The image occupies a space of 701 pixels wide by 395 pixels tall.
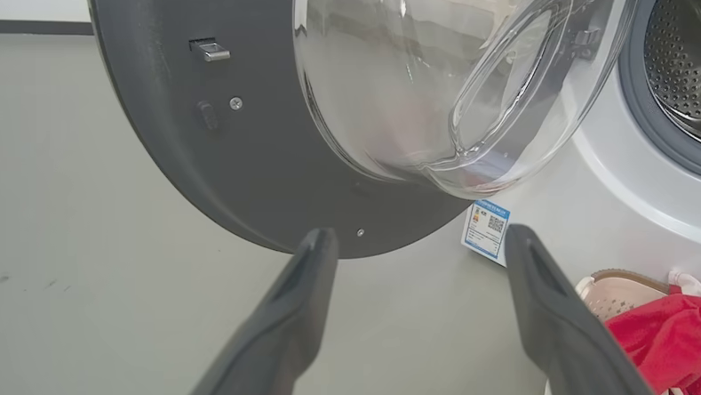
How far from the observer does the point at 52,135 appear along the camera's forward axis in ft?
3.511

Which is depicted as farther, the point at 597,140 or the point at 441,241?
the point at 441,241

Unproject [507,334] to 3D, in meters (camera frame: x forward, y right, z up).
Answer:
(0.649, 0.241, -0.212)

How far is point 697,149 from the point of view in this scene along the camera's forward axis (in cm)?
46.4

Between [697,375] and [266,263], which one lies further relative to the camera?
[266,263]

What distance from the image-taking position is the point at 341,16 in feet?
0.797

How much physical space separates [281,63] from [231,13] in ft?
0.122

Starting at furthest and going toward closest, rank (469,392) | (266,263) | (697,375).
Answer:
(266,263) → (469,392) → (697,375)

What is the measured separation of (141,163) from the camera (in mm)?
977

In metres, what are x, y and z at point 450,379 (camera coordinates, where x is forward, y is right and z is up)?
(0.597, 0.138, -0.250)

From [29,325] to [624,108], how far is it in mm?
862

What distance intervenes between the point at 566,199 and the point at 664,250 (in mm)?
143

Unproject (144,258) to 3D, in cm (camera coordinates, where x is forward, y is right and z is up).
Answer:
(77.8, -33.3, -9.9)

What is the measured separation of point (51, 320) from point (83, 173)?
37.3cm

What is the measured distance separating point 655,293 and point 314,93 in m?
0.561

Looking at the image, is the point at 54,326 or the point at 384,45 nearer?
the point at 384,45

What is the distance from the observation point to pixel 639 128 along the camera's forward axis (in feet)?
1.636

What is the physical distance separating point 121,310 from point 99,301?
0.044 m

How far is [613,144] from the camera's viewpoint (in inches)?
20.89

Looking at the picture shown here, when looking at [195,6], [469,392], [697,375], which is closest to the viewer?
[195,6]

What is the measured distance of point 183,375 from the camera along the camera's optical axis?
609 mm

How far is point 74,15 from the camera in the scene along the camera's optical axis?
135.1 centimetres

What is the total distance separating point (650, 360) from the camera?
435 millimetres
